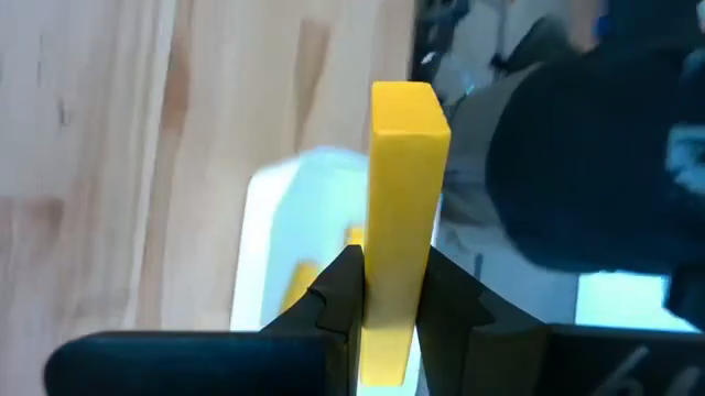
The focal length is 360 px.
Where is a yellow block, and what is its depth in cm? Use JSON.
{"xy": [410, 138], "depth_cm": 6.5}
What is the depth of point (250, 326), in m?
0.260
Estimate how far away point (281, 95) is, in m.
0.300
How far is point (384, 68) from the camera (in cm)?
36.8
